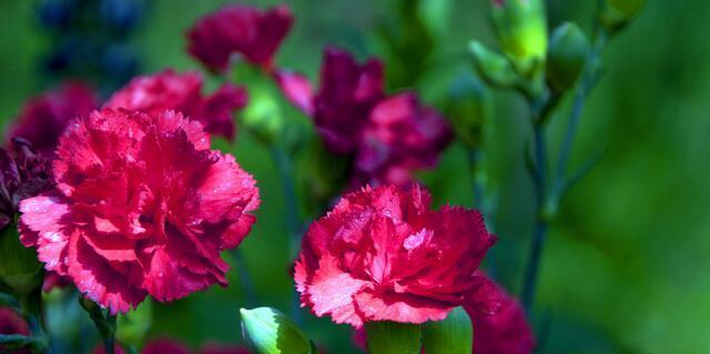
How far away does the dark red carnation seen at column 140, row 209 sit from the point where this was shot (cm)? Answer: 34.0
In the real world, how wide is the dark red carnation seen at column 140, row 209 (cm)? Answer: 5.2
How distant is the green flower bud seen at column 468, row 110 from the green stem seen at column 538, row 220 (cm)? Answer: 3.6
Determine the physical width of the green flower bud seen at column 468, row 110. In cm, please. Answer: 1.2
I'd like the distance from the camera to the green flower bud seen at column 468, row 110. In cm, please. Answer: 43.1
